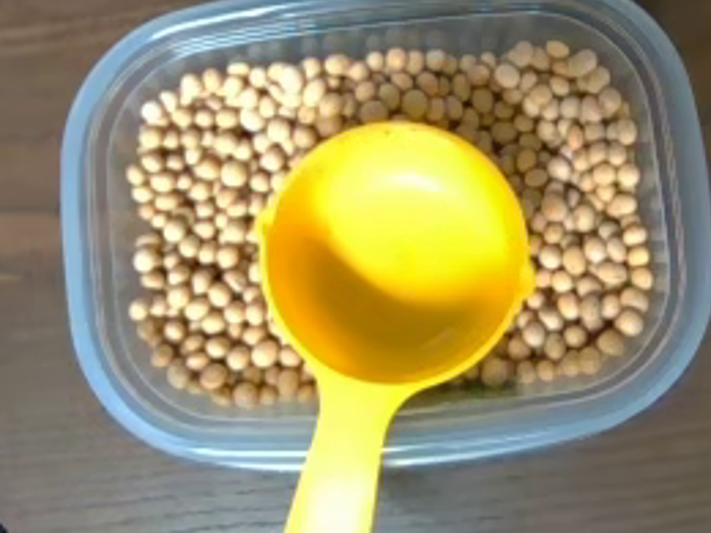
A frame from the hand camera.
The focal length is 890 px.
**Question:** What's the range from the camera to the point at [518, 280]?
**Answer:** 0.214 m from the camera.

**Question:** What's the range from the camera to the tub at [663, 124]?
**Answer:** 0.214 m from the camera.

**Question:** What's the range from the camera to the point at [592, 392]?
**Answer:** 0.214 m from the camera.

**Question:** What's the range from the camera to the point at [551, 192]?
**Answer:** 0.237 m from the camera.

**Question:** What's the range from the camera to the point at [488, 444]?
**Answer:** 0.217 m from the camera.

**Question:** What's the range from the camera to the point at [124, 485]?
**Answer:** 0.302 m from the camera.

